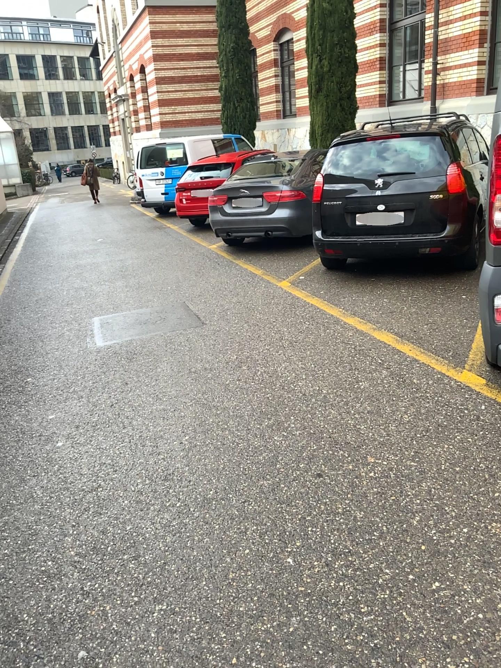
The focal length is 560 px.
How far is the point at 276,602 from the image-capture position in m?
1.98

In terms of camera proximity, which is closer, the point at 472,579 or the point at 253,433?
the point at 472,579

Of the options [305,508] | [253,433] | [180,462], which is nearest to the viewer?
[305,508]

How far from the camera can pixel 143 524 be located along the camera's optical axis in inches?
97.6

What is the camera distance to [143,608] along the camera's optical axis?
2.02m

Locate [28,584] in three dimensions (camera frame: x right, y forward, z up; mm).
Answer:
(-876, 2205, -1024)

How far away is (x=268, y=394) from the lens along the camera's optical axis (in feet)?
12.0

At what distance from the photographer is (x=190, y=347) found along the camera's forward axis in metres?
4.65

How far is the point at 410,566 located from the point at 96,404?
2372 millimetres

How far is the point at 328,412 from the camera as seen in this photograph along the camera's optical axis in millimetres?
3322

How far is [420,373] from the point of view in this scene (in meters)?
3.72

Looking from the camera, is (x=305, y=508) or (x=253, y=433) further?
(x=253, y=433)

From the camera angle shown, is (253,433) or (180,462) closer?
(180,462)

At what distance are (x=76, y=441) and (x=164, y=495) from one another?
898 mm

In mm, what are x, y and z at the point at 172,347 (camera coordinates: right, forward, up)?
(-653, 4699, -173)

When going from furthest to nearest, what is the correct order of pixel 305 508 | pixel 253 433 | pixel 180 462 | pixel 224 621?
pixel 253 433
pixel 180 462
pixel 305 508
pixel 224 621

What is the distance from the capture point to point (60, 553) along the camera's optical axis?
7.75ft

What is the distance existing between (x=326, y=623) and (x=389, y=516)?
2.03ft

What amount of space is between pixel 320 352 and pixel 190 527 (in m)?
2.09

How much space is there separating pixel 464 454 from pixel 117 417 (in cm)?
206

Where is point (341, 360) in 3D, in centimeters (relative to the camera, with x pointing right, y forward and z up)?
(67, 405, -24)

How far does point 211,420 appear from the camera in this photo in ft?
11.1

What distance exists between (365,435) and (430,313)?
2.14 metres
